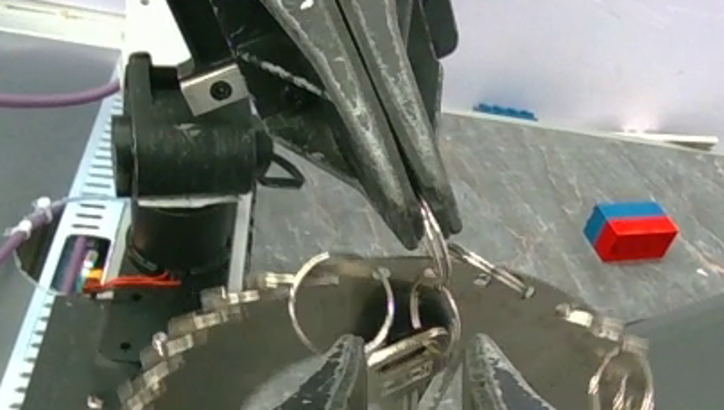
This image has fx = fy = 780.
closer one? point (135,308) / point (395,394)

point (395,394)

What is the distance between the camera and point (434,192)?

approx. 157mm

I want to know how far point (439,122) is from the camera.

approx. 738mm

